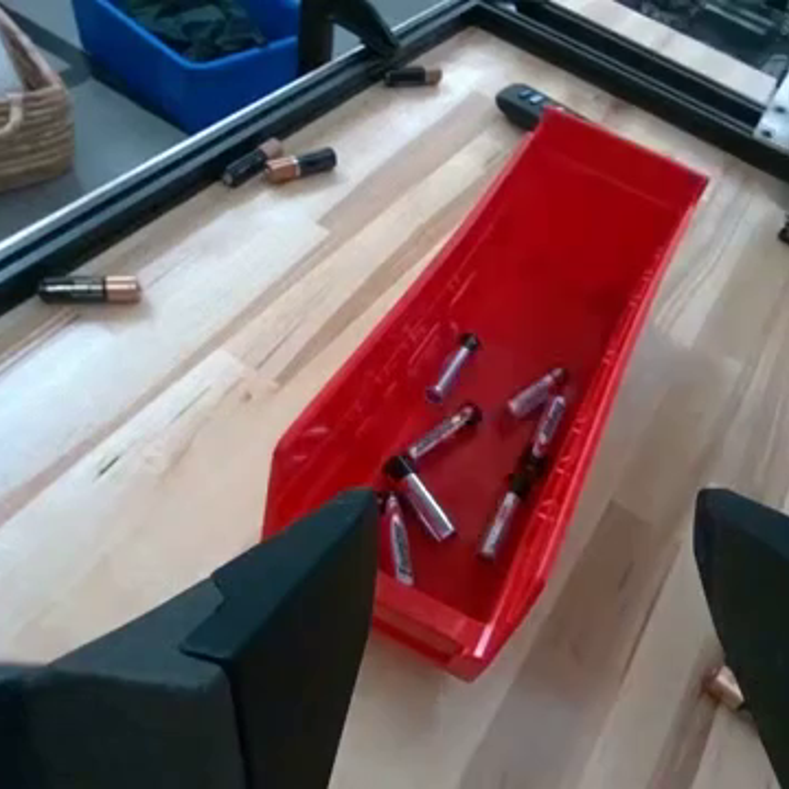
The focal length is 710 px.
**Is the silver battery seen at (533, 395) within 1.4 inches of the gripper's line of approach?
a: No
b: Yes**
a

**Is the silver battery seen at (533, 395) beyond where the jaws end up after a 5 inches advance along their pointing direction?
a: Yes
b: No**
a

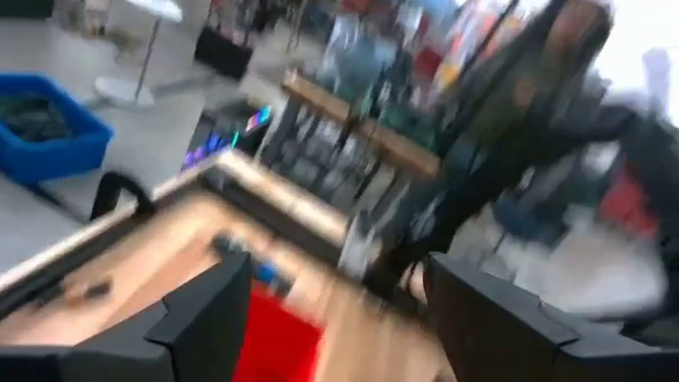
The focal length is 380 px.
**Is the red tray seen at (274, 376) beyond where the jaws end up after a 5 inches advance along their pointing direction?
a: Yes
b: No**
a

